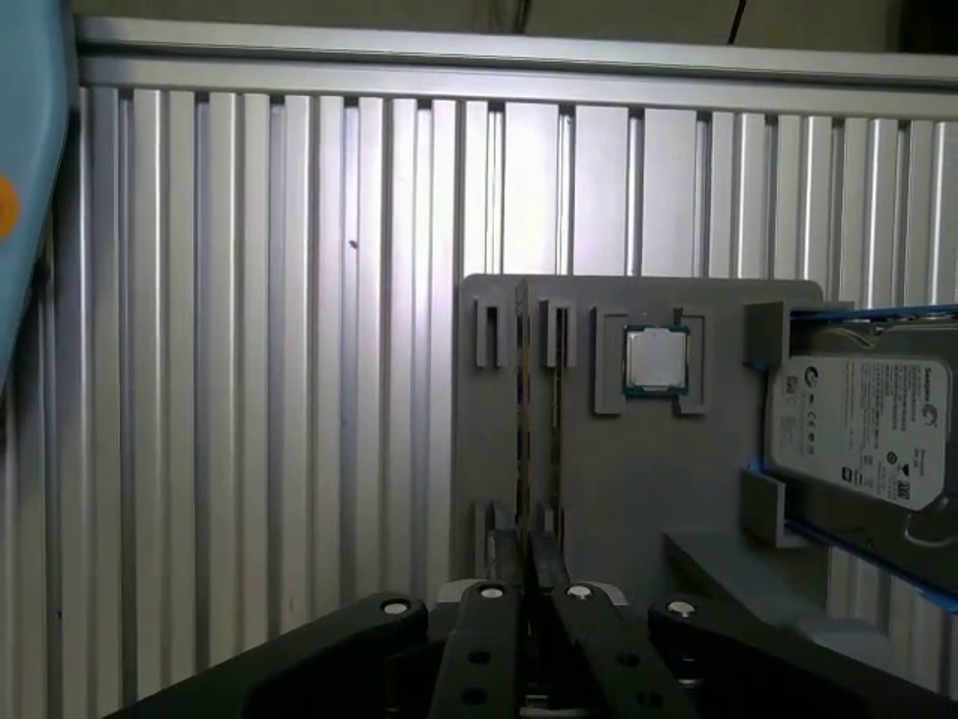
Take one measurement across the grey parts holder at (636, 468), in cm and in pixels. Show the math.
Physical size ≈ 17.1 cm
Opposite edges: (455, 437), (759, 443)
Size in pixels = √((759 - 455)² + (443 - 437)²) = 304 px
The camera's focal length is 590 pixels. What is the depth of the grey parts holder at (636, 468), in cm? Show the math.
Distance from the camera = focal length × physical size / size in pixels = 590 × 17.1 / 304 = 33.2 cm
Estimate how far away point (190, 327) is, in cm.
31.8
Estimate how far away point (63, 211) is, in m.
0.312
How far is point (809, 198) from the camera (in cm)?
33.5
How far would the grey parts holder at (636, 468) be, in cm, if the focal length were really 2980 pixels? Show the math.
Distance from the camera = focal length × physical size / size in pixels = 2980 × 17.1 / 304 = 167.6 cm
